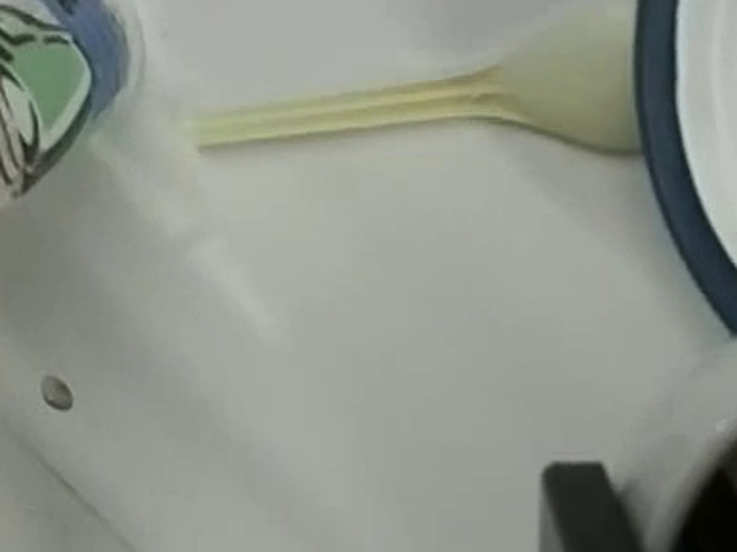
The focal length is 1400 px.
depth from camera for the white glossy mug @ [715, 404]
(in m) That's 0.160m.
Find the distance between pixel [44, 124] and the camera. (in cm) About 35.1cm from the camera.
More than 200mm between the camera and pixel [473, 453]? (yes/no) yes
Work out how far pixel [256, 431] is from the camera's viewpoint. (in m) 0.442m or so.
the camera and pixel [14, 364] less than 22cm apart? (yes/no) no
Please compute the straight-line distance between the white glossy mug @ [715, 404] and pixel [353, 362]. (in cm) 25.5cm or so.
